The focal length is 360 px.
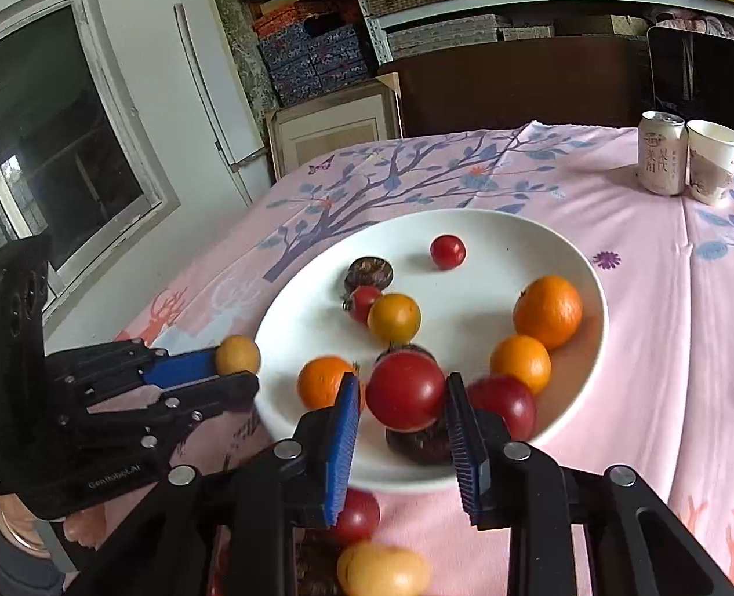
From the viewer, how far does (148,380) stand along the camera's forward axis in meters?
0.17

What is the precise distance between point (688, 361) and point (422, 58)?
1.23 m

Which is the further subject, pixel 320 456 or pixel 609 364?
pixel 609 364

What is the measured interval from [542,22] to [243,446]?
1.37m

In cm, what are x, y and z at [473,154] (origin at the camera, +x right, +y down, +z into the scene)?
(15.9, -21.9, 49.7)

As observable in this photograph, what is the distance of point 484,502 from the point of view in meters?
0.07

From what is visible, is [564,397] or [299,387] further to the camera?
[299,387]

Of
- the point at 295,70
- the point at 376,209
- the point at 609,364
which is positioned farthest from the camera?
the point at 295,70

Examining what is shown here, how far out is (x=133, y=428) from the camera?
0.12 metres

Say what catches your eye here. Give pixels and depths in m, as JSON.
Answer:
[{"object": "plate", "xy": [515, 235], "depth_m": 0.285}, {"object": "red tomato", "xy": [405, 391], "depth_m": 0.113}]

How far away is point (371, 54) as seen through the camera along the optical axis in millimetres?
1161

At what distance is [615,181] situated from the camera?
340 millimetres

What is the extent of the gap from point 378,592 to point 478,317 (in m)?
0.20

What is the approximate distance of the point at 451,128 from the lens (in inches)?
44.12

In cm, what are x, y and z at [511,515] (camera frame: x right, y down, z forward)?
(3.1, 4.8, 6.3)

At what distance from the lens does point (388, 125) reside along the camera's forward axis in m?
1.18

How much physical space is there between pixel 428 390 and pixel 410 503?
0.11 metres

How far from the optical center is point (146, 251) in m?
1.17
